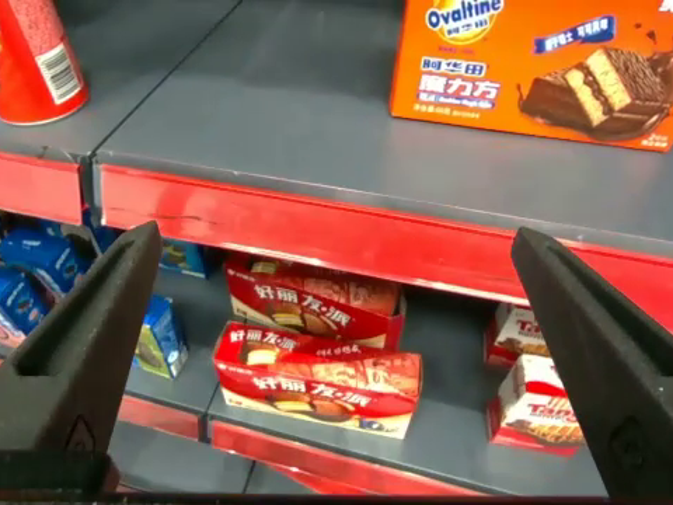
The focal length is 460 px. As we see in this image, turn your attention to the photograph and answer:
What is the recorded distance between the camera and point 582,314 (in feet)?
0.31

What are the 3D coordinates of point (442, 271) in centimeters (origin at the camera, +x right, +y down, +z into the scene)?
(6.1, 1.1, 27.2)

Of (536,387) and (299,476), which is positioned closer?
(536,387)

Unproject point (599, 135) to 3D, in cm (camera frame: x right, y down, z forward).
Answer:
(16.6, -7.5, 30.1)

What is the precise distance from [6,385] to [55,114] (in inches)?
12.48

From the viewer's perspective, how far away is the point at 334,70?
382 millimetres

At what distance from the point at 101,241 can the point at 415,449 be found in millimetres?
545

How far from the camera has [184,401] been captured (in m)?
0.60

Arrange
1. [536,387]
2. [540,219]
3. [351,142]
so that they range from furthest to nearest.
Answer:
[536,387], [351,142], [540,219]

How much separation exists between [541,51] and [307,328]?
46.7cm

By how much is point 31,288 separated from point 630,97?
69.8 cm

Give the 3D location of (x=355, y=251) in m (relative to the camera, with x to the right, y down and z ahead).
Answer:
(0.011, -0.001, 0.278)

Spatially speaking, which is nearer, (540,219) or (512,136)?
(540,219)

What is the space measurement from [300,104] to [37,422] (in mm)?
309

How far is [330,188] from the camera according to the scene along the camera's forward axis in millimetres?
273

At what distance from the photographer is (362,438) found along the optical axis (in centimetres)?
57.9

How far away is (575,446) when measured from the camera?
556 mm

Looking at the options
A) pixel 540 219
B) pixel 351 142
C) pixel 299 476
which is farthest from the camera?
pixel 299 476

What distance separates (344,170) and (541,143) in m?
0.13

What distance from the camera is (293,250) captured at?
0.28 meters

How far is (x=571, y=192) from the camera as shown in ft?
0.90

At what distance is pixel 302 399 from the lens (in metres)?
0.56

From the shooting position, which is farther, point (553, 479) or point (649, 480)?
point (553, 479)
